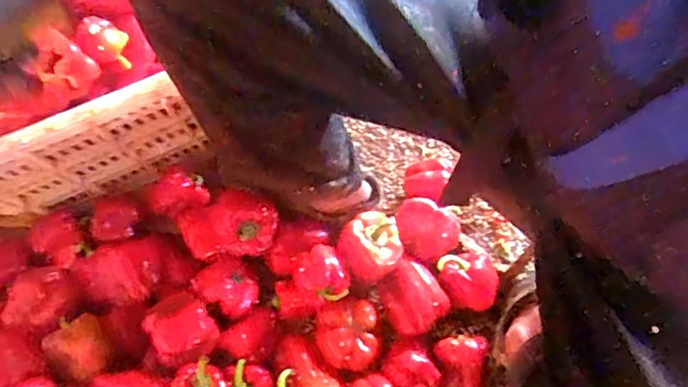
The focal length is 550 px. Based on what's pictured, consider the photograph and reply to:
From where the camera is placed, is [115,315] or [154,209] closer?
[115,315]

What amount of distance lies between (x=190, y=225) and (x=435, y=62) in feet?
1.438

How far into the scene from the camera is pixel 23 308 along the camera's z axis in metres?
0.746

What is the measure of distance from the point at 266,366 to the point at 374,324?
0.514 feet

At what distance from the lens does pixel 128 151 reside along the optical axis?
2.456 ft

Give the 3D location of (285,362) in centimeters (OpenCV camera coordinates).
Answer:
(-7.9, 22.8, 74.0)

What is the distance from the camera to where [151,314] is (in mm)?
708

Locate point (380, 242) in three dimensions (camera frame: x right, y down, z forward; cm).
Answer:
(4.8, 6.6, 73.8)

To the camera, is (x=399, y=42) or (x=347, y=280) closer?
(x=399, y=42)

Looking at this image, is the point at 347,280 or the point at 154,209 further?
the point at 154,209

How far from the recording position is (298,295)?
78.1 centimetres

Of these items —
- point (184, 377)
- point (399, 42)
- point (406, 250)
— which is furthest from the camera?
point (406, 250)

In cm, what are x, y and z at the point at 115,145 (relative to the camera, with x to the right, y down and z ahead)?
(-29.4, -6.2, 70.9)

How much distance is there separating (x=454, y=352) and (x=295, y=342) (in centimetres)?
21.5

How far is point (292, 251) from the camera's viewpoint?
0.771 metres

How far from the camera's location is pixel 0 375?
0.672 metres

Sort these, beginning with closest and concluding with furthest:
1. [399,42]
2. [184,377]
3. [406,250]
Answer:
1. [399,42]
2. [184,377]
3. [406,250]

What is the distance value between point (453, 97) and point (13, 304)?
65.0 cm

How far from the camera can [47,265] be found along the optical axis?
0.785 meters

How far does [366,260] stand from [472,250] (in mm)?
175

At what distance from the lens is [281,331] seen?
0.766m

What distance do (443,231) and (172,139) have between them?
404 millimetres

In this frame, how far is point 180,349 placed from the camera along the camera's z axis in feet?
2.279
